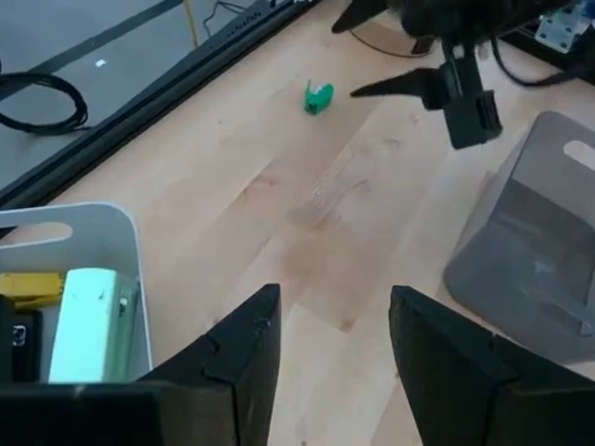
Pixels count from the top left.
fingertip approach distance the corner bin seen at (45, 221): 12.3 centimetres
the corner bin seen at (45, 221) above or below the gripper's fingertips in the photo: above
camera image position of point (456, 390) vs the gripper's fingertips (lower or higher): lower
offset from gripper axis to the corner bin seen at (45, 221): left 15.7 centimetres, then down 2.0 centimetres
